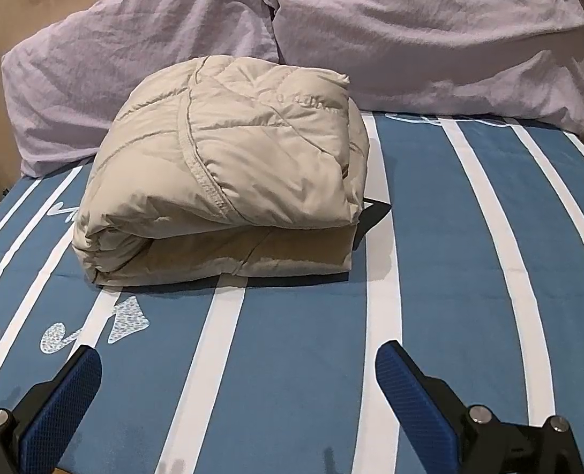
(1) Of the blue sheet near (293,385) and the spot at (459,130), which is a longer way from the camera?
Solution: The spot at (459,130) lies farther out.
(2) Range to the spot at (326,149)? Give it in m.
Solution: Around 0.256m.
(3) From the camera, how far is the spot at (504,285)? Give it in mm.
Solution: 246mm or so.
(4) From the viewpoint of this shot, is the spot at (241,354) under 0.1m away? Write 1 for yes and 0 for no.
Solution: 0
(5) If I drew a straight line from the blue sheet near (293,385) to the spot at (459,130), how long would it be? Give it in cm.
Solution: Around 42.0cm.
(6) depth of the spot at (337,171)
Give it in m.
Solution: It's 0.249m away.
